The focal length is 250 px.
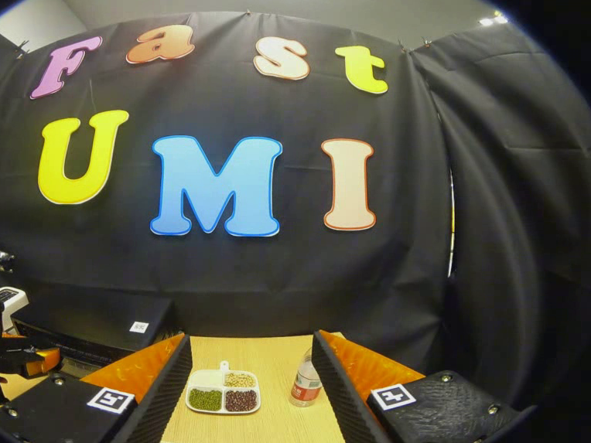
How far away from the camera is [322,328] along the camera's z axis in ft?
2.248

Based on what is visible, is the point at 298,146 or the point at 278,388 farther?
the point at 298,146

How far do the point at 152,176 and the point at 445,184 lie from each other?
0.875m

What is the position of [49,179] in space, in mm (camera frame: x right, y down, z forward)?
(-670, -152, 421)

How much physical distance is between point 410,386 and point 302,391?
40.8 cm

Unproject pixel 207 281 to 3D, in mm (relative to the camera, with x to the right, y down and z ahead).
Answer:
(-221, 174, 588)

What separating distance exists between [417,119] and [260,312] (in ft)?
2.806

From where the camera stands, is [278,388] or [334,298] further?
[334,298]

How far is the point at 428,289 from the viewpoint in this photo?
2.385 ft

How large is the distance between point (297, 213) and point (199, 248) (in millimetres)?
267

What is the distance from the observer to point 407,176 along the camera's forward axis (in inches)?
27.71

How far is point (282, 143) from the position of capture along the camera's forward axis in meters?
0.606

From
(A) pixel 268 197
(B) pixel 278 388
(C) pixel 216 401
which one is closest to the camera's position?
(C) pixel 216 401

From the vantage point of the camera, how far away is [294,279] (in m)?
0.646

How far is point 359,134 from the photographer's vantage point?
66.2cm

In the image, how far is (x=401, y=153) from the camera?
0.698 m

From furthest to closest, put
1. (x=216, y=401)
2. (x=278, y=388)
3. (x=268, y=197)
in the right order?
(x=268, y=197) > (x=278, y=388) > (x=216, y=401)

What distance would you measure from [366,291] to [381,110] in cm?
63.1

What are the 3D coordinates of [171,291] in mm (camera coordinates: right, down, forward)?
(-320, 210, 565)

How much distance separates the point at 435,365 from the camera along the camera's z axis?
699 millimetres

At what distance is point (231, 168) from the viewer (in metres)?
0.574

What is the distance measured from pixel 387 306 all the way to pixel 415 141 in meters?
0.594

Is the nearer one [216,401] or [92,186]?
[216,401]
